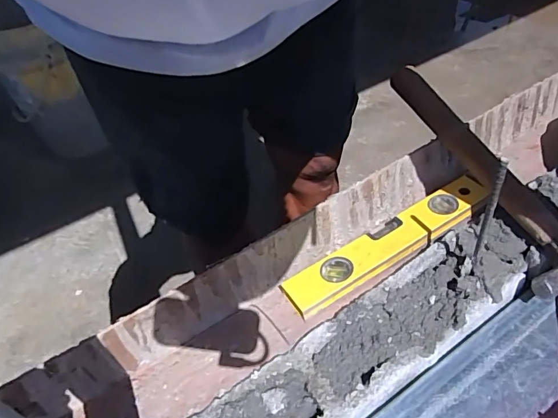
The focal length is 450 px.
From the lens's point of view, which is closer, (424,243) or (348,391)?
(348,391)

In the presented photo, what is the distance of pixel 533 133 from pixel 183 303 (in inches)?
22.35

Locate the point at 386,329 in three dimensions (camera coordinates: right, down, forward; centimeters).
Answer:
(10.9, 12.2, 43.5)

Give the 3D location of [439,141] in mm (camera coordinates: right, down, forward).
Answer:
(211, -88, 562)

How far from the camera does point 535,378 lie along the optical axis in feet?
1.29

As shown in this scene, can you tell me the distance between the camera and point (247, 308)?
523 mm

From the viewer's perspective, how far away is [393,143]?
139.8 cm

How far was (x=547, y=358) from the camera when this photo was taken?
15.98 inches

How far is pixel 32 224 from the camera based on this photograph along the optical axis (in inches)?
51.39

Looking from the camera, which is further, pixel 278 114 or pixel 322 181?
pixel 322 181

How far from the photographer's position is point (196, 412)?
432mm

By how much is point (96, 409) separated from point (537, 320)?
459 mm

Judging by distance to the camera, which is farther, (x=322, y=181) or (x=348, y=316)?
(x=322, y=181)

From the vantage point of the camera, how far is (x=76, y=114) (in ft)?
4.57

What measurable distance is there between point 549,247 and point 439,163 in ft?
0.61

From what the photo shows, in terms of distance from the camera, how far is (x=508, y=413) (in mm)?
375

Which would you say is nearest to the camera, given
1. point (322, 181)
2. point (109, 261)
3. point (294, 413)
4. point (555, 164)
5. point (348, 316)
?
point (294, 413)

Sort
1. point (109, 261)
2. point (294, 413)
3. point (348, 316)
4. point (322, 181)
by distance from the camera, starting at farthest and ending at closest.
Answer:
point (109, 261), point (322, 181), point (348, 316), point (294, 413)

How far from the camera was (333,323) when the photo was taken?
1.494 feet

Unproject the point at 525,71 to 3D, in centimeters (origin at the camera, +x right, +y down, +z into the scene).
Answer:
(87.8, -48.9, 150.0)

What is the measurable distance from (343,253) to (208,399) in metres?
0.21

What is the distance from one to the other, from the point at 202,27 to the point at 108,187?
1122mm

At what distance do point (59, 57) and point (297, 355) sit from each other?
48.46 inches
